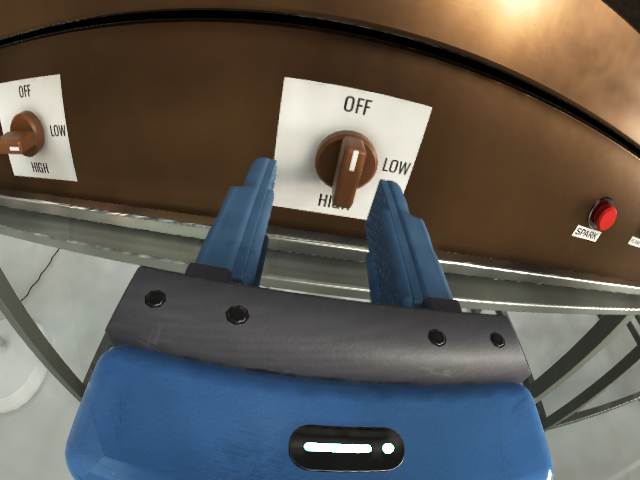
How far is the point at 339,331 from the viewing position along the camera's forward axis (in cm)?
6.3

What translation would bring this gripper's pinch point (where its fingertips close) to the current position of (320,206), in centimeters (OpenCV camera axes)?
(-0.1, -0.1, 6.5)

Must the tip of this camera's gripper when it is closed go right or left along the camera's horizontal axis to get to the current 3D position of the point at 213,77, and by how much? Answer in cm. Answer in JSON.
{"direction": "left", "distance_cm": 6.3}

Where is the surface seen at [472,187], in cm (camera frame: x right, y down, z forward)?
(10.7, -3.7, 20.5)

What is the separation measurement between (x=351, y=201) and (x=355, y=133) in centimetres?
4.0

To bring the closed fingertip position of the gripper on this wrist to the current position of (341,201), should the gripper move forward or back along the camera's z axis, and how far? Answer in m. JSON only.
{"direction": "forward", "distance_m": 0.026}

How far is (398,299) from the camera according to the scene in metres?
0.092

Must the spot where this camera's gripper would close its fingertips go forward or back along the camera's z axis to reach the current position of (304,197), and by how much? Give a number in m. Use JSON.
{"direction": "forward", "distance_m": 0.061}

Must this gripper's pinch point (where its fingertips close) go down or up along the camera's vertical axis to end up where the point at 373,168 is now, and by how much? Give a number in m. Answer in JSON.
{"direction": "up", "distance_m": 0.021}

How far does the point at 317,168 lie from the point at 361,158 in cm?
3.5

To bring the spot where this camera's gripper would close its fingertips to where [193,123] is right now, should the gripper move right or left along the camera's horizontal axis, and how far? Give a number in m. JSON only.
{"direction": "left", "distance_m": 0.081}

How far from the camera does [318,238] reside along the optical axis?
0.729 ft

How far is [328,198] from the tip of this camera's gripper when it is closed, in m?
0.062

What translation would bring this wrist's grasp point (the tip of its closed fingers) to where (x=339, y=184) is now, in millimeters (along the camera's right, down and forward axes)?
(9, -8, 20)

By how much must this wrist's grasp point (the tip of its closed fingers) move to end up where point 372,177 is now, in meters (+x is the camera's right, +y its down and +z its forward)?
(0.030, -0.016, 0.040)

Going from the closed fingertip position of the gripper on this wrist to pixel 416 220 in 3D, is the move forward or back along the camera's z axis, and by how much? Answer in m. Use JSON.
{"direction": "back", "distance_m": 0.031}

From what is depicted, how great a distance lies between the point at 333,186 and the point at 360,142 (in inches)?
1.24

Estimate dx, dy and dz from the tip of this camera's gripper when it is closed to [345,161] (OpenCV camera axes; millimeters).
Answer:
(12, -19, 11)

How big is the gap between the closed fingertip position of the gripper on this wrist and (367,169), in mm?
48

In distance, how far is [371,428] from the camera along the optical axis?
0.151ft
